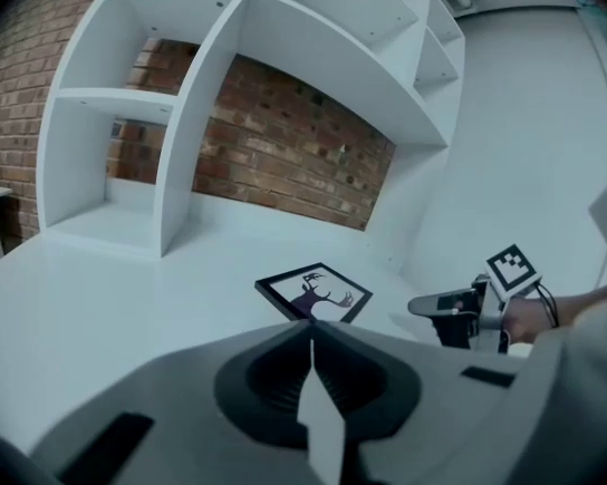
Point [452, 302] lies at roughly 0.172 m from the camera.
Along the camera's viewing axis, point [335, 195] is 0.703 m out.
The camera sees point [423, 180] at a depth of 0.514 m.
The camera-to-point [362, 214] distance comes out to 0.811 m.
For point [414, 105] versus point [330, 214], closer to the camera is point [414, 105].
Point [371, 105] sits 0.417 m from the camera.
